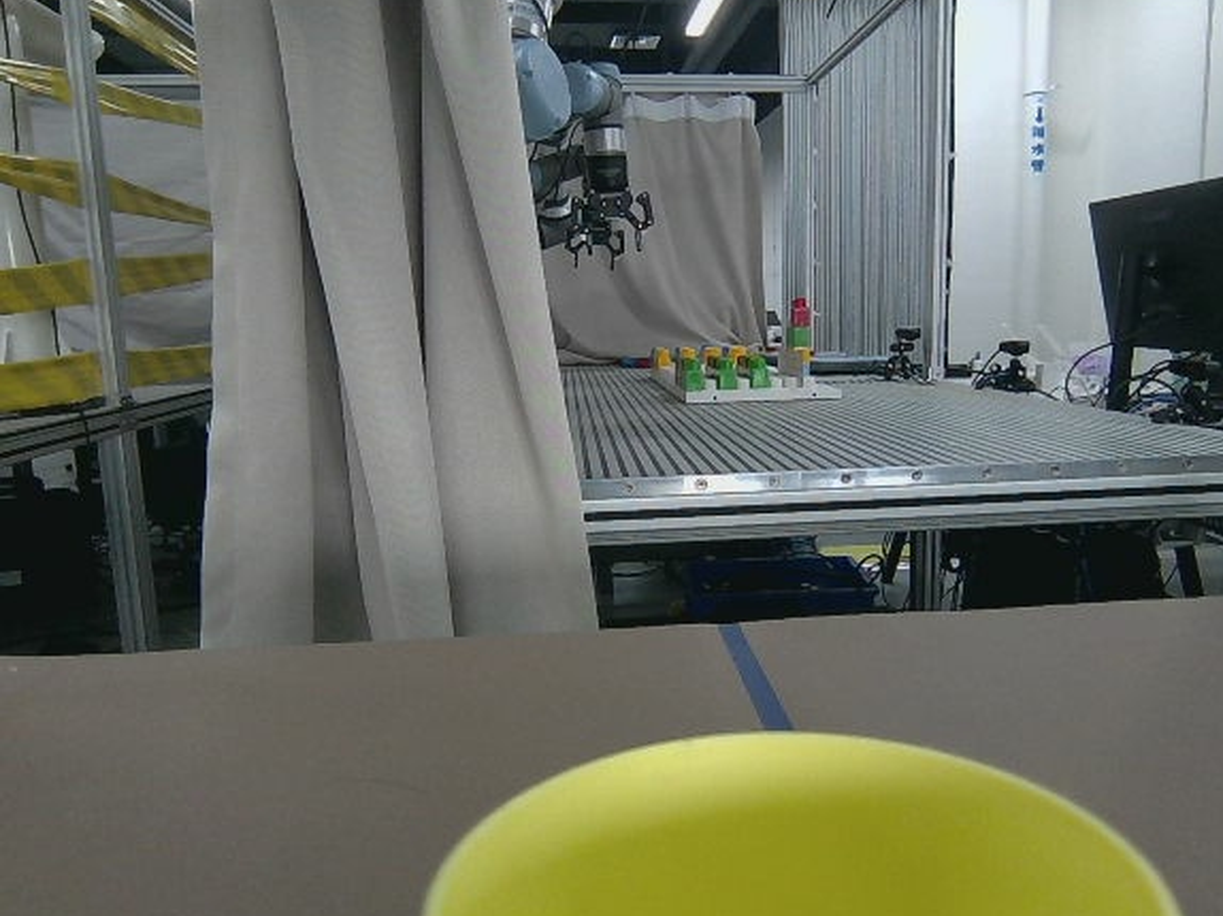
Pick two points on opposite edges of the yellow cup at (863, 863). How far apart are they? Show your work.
Actual size ≈ 8.1 cm
Edges: (444, 863), (1147, 863)
Apparent size = 1147 - 444 = 703 px
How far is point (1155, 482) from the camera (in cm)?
112.3
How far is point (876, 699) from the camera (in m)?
0.381
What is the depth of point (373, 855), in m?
0.280
